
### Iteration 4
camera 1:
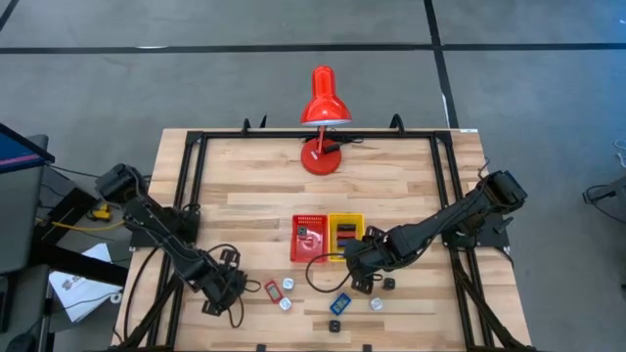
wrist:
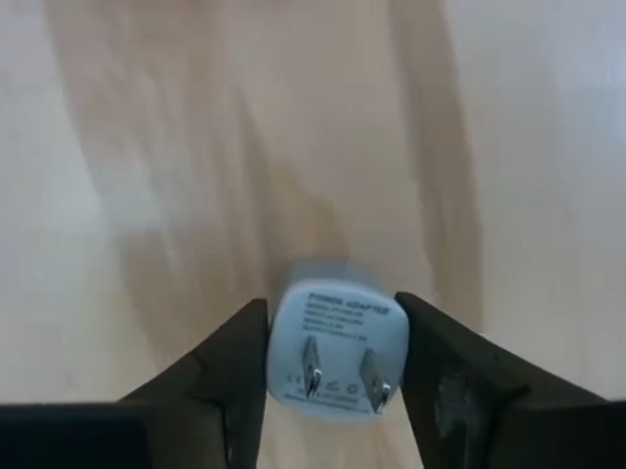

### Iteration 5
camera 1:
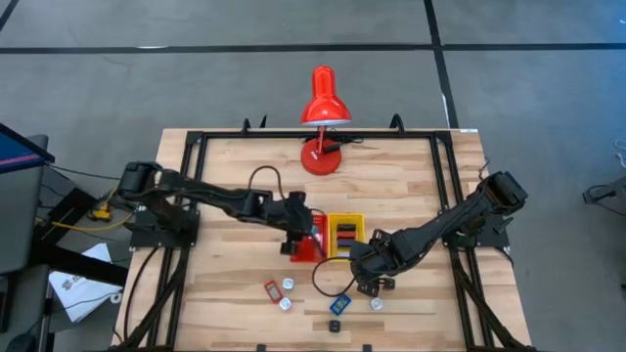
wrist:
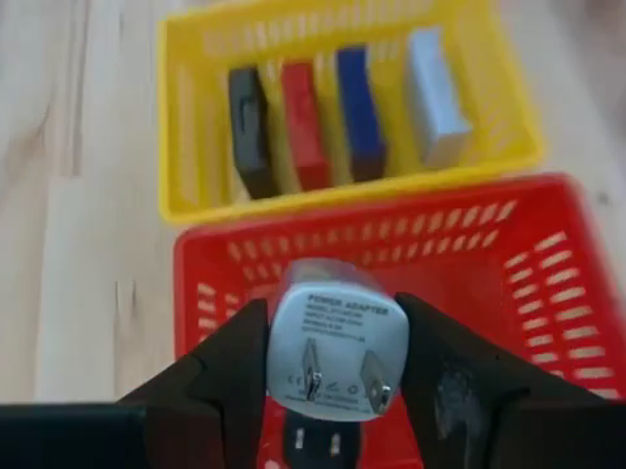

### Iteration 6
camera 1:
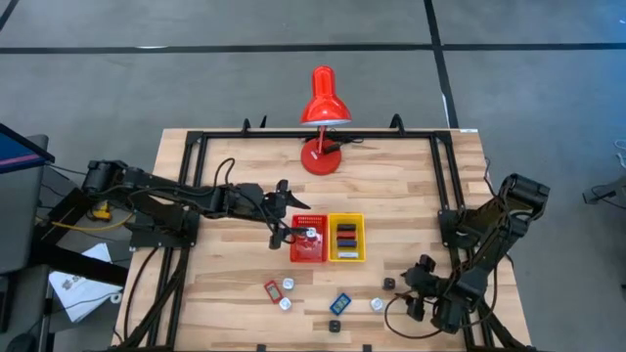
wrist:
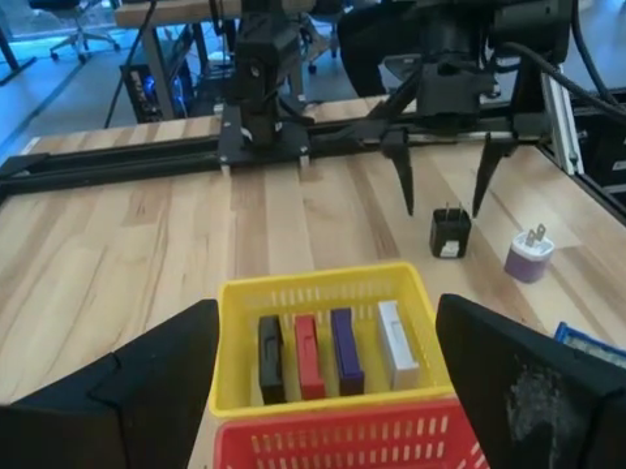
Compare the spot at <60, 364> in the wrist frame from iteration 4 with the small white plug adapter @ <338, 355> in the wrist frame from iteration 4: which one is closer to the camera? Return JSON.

{"result": "small white plug adapter @ <338, 355> in the wrist frame from iteration 4"}

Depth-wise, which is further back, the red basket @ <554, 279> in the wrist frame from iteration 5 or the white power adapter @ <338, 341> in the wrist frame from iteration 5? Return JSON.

{"result": "red basket"}

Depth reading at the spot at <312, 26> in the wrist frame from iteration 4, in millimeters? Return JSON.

{"result_mm": 122}

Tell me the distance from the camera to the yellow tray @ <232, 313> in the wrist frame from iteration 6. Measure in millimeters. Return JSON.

{"result_mm": 322}

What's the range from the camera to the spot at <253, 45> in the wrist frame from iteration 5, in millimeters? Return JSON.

{"result_mm": 221}

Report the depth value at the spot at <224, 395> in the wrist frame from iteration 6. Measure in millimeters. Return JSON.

{"result_mm": 262}

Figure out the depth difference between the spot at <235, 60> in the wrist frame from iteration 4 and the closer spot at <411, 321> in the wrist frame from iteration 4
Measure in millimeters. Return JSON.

{"result_mm": 29}

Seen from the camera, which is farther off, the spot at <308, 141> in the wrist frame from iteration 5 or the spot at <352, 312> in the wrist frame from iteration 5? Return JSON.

{"result": "spot at <308, 141> in the wrist frame from iteration 5"}

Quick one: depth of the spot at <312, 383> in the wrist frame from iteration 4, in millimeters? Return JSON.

{"result_mm": 83}

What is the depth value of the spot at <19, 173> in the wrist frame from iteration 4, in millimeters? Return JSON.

{"result_mm": 118}

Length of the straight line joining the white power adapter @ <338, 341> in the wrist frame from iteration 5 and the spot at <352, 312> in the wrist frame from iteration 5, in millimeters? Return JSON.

{"result_mm": 7}

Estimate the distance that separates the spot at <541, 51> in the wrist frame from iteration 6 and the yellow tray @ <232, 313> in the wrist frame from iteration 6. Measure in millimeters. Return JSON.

{"result_mm": 377}

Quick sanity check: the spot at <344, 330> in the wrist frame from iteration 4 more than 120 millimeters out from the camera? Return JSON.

{"result": false}

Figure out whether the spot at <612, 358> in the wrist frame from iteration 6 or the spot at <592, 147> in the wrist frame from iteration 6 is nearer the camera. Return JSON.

{"result": "spot at <612, 358> in the wrist frame from iteration 6"}

